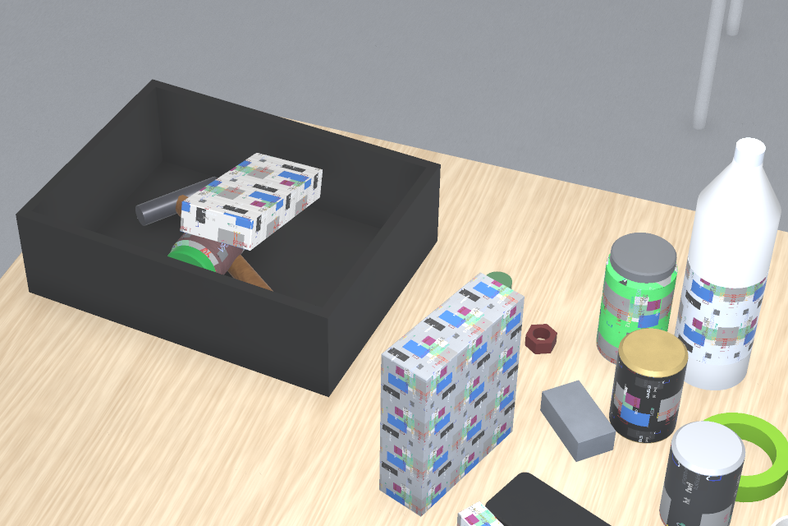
Prompt: Say the depth of the block near 577,421.
Response: The block near 577,421 appears at a camera distance of 1.81 m.

Prompt: Straight-line distance, the block near 577,421 to the can near 648,385?
Response: The direct distance between the block near 577,421 and the can near 648,385 works out to 0.09 m.

Prompt: Tell me the distance from the camera to the surface at 391,292.
Response: The z-distance from the camera to the surface at 391,292 is 1.98 m.

Prompt: Which one's nearer, the surface at 402,136 or the box near 449,392?
Response: Weighing the surface at 402,136 against the box near 449,392 for camera distance, the nearer is the box near 449,392.

Prompt: Which one is farther, camera-wise: the surface at 3,43 or the can near 648,385?
Response: In terms of distance to the camera, between the surface at 3,43 and the can near 648,385 the larger belongs to the surface at 3,43.

Prompt: Is the surface at 139,209 further away from the camera than the surface at 744,508? Yes or no?
Response: yes

